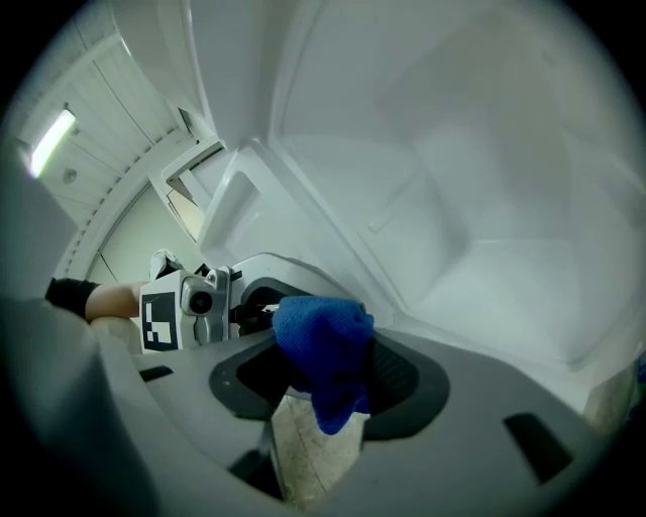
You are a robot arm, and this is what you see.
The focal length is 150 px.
### How far away does pixel (x=464, y=213) sit from the point where this was shot? Round it.
19 cm

### What's the camera's distance to pixel (x=315, y=184)? Round it.
15 cm

### Which of pixel (x=351, y=389) and pixel (x=224, y=202) is at the greater distance from the camera?
pixel (x=224, y=202)

### How much farther than pixel (x=321, y=289) is pixel (x=434, y=227) from the camera? Round it.
10 cm

### Depth to pixel (x=287, y=338), please. Round it.
8 cm

### From pixel (x=464, y=213), how far is pixel (x=224, y=202)? Round it.
37 cm

### Distance of pixel (x=434, y=227) relative to pixel (x=351, y=389)? Round it.
23 cm

